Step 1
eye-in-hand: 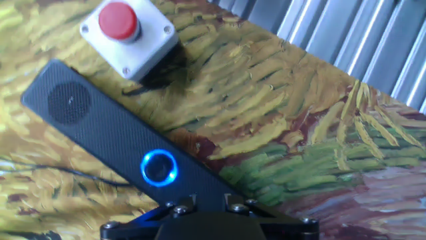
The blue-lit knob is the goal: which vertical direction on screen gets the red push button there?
Down

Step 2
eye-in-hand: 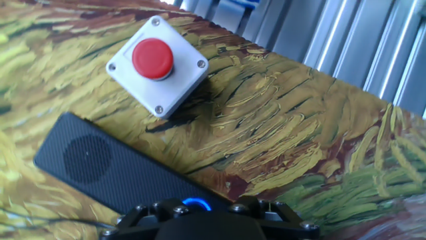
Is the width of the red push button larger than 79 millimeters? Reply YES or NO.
NO

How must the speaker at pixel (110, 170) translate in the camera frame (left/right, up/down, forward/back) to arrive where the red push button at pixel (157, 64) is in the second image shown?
51 millimeters to the right / 92 millimeters up / 35 millimeters back

